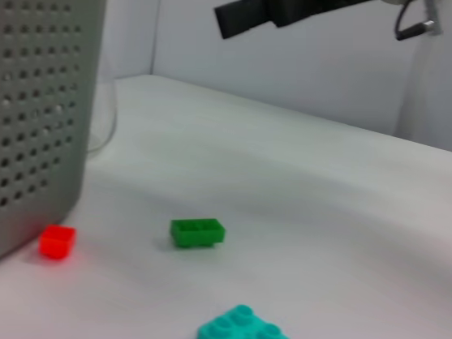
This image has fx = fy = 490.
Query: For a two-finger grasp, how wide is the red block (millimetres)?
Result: 19
